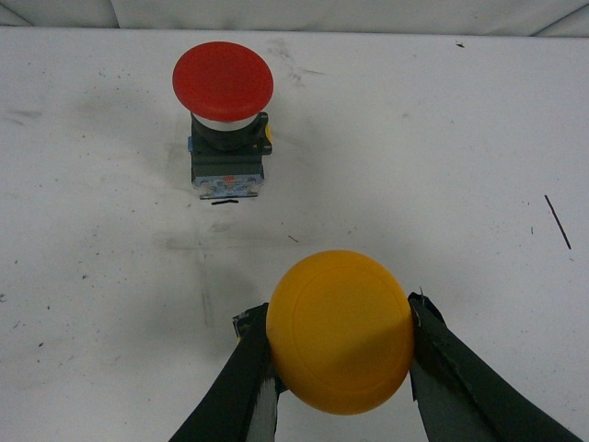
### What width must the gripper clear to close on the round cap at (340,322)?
3.4 centimeters.

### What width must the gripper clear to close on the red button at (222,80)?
3.8 centimeters.

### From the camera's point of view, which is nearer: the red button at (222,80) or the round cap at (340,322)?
The round cap.

